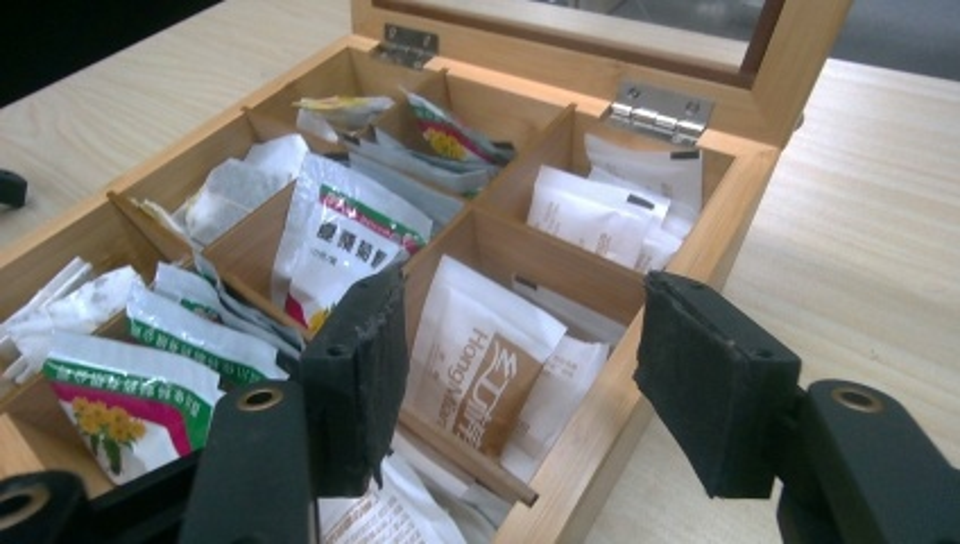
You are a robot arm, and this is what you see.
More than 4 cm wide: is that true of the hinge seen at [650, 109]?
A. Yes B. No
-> B
